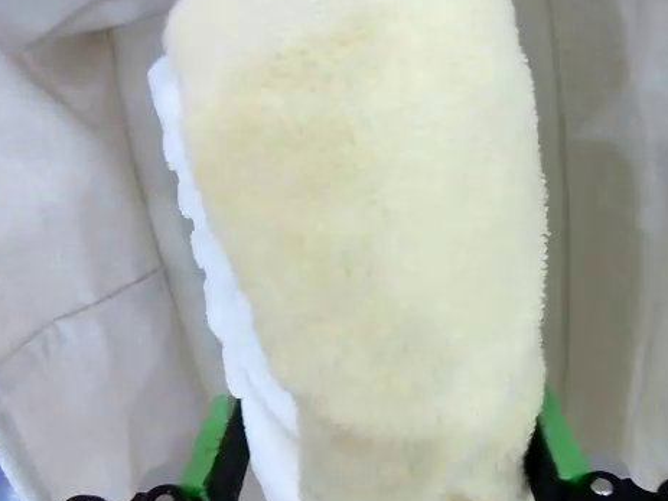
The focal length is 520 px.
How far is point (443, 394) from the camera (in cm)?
10.9
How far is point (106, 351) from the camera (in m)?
0.206
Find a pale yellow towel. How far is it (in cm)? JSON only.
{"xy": [345, 55], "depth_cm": 8.8}
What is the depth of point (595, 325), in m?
0.228
